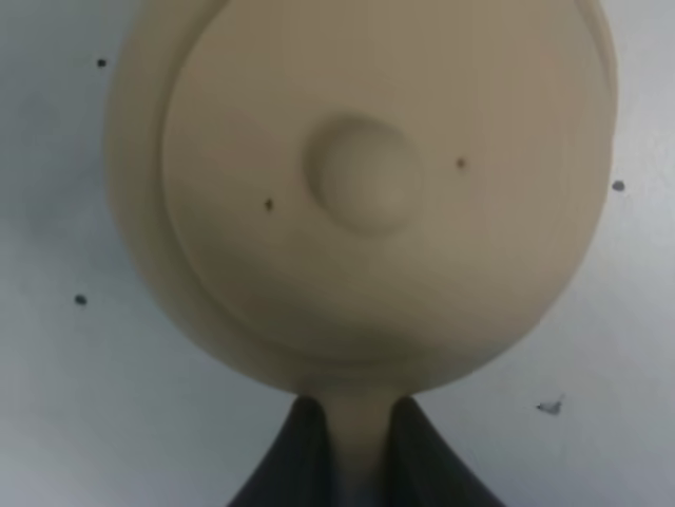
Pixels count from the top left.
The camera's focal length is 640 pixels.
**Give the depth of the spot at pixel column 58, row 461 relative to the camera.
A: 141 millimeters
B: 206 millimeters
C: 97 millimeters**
B

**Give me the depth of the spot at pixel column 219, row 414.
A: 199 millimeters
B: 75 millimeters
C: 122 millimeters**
A

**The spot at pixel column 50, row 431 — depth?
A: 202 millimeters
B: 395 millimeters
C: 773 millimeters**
A

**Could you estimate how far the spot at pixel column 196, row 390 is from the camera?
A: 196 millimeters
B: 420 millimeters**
A

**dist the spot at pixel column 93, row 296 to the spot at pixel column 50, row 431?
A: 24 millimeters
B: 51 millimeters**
B

